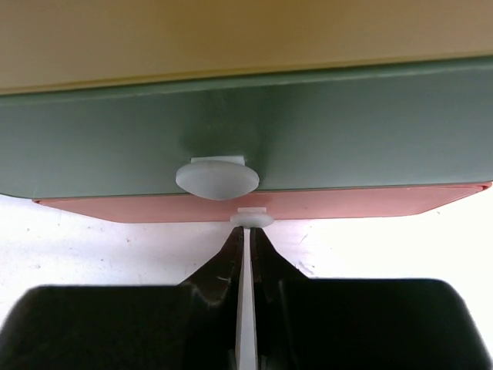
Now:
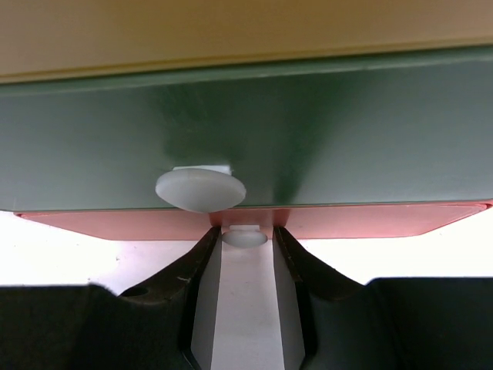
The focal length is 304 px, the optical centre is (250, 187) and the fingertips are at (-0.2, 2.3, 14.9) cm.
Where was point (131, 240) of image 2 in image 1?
[142, 222]
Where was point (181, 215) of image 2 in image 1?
[194, 200]
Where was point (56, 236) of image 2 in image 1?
[68, 220]
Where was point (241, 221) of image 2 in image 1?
[249, 203]
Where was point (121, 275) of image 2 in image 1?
[133, 256]
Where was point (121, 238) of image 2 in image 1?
[133, 221]
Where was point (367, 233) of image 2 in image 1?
[369, 213]
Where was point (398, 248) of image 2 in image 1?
[397, 227]
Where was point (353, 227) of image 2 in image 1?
[356, 208]
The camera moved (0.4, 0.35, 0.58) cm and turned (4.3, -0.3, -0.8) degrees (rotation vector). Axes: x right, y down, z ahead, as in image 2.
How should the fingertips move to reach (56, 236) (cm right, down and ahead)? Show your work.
Same point in image 1: (68, 220)
Lens distortion: small
Corrected for the turn = (68, 220) rotated by (-4.3, 0.3, 0.8) degrees = (68, 241)
Disparity in x = 68 - 56 = 12 px
Pixels from centre = 68 - 250 = -182 px
Depth = (focal length × move right - pixels from centre × move ahead) / disparity = (304 × 0.4 - (-182) × 0.58) / 12 = (121.6 - (-105.56)) / 12 = 227.16 / 12 = 18.9 cm
Right of the camera ≈ -12.2 cm
Down from the camera ≈ 3.1 cm
Offset = (right, down, depth) - fingertips = (-12.2, 3.1, 18.9) - (-0.2, 2.3, 14.9) = (-12.0, 0.8, 4.0) cm
Would closing now pinch that exact spot? no
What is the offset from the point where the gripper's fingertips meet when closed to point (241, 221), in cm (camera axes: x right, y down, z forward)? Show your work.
Same point in image 1: (249, 203)
Lens distortion: small
Corrected for the turn = (249, 203) rotated by (-4.3, 0.3, 0.8) degrees = (250, 226)
Disparity in x = 250 - 241 = 9 px, too small to triangulate
Depth ≈ 13.7 cm
Right of the camera = (x - centre x) × depth / focal length = (241 - 250) × 13.7 / 304 = -0.4 cm
Down from the camera = (y - centre y) × depth / focal length = (221 - 187) × 13.7 / 304 = 1.5 cm
Offset = (right, down, depth) - fingertips = (-0.4, 1.5, 13.7) - (-0.2, 2.3, 14.9) = (-0.2, -0.8, -1.2) cm
Would closing now pinch that exact spot? maybe
